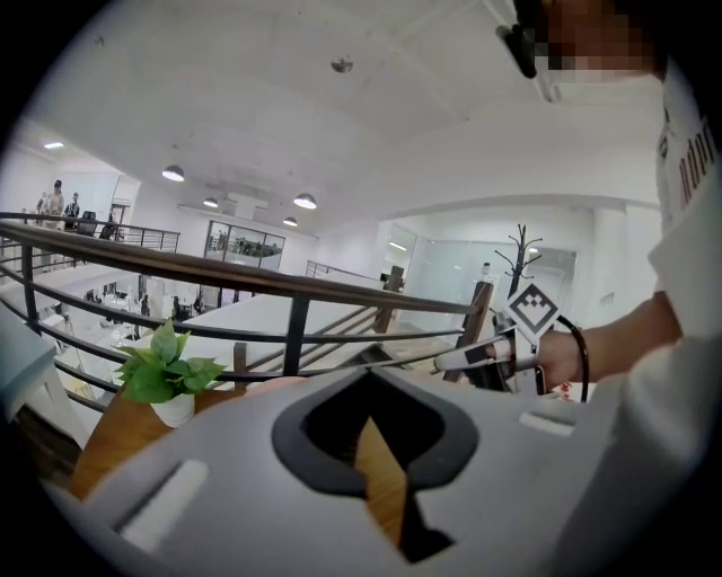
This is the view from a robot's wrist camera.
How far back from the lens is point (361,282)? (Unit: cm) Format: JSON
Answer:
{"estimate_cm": 255}
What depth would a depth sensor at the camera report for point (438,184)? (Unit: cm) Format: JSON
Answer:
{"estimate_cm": 191}
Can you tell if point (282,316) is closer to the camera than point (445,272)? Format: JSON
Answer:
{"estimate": true}
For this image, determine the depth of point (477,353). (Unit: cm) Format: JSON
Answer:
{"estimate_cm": 20}
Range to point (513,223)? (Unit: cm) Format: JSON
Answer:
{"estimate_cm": 244}
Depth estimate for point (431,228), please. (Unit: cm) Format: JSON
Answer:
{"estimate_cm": 399}
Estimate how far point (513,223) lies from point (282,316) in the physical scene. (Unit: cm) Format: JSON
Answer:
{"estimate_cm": 413}
